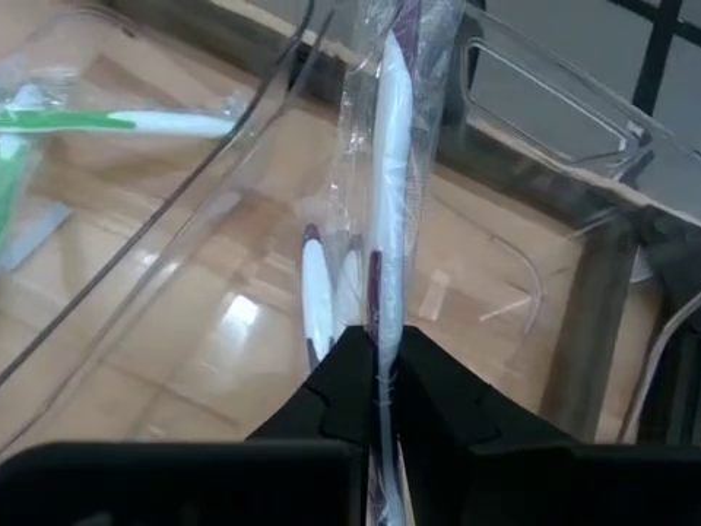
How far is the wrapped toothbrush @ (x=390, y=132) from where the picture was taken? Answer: 10.5 centimeters or so.
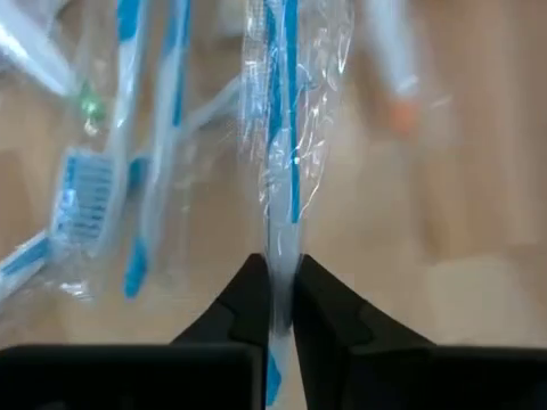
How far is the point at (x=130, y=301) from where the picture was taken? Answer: 13.1 centimeters or so.
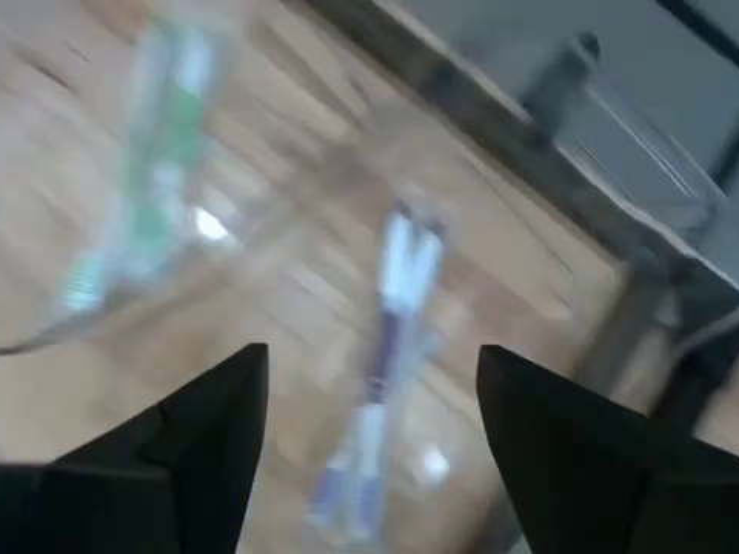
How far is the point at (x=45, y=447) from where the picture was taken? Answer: 24.4 centimeters or so.
